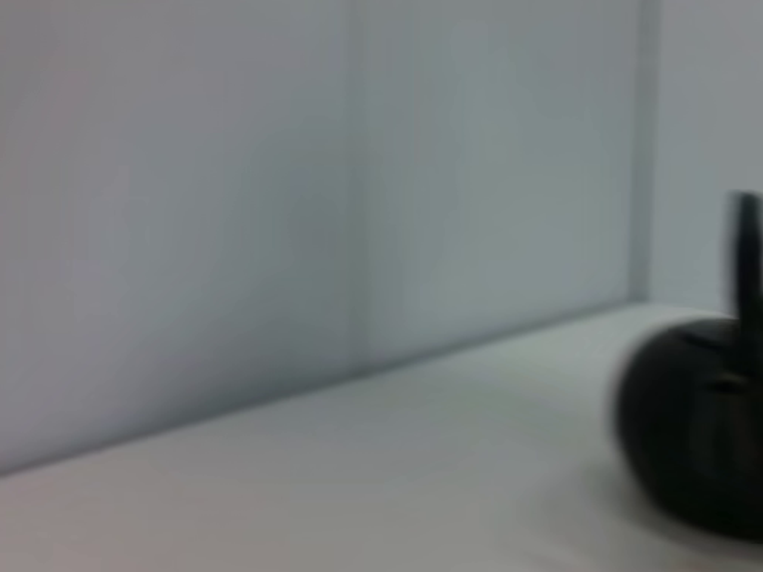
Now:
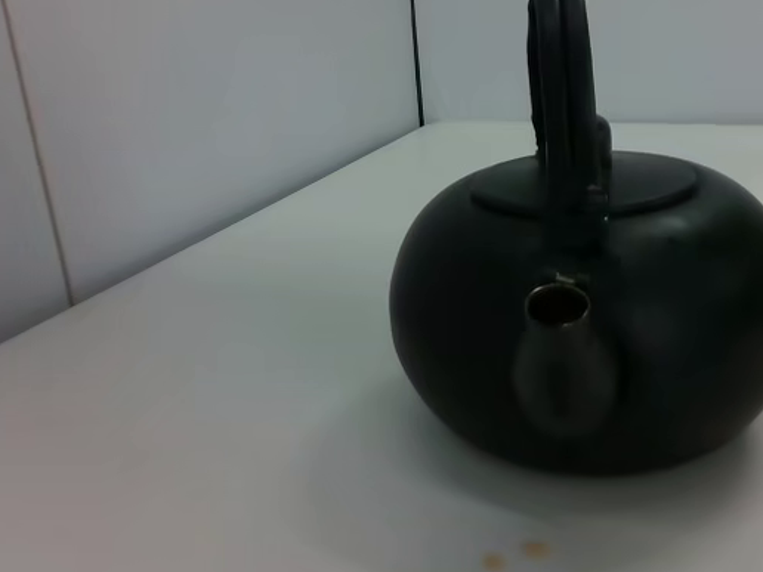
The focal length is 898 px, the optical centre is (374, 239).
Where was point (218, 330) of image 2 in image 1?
[469, 410]
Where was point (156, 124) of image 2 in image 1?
[438, 260]
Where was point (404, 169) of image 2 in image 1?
[618, 331]
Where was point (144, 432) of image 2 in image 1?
[422, 457]
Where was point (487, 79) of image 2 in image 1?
[701, 272]
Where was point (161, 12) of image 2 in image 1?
[458, 182]
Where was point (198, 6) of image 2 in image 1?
[483, 181]
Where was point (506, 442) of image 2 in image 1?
[681, 499]
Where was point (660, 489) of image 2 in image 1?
out of view
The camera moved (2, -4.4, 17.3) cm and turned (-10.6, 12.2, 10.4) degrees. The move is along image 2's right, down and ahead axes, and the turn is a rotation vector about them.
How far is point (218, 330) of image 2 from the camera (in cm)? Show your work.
In image 1: (469, 410)
Lens distortion: small
Without the rotation = (469, 410) rotated by (10.6, -12.2, -10.4) degrees = (291, 240)
Disparity in y = 240 - 330 = -90 px
Pixels from centre = 240 - 239 = 1 px
Depth = (focal length × move down - pixels from centre × move ahead) / disparity = (898 × (-4.4) - 1 × 17.3) / (-90) = (-3951.2 - 17.3) / (-90) = -3968.5 / (-90) = 44.1 cm
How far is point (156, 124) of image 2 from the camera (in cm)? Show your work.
In image 1: (438, 260)
Lens distortion: small
Without the rotation = (438, 260) rotated by (10.6, -12.2, -10.4) degrees = (233, 98)
Disparity in x = 233 - 156 = 77 px
Pixels from centre = 233 - 374 = -141 px
Depth = (focal length × move right - pixels from centre × move ahead) / disparity = (898 × 2 - (-141) × 17.3) / 77 = (1796 - (-2439.3)) / 77 = 4235.3 / 77 = 55.0 cm
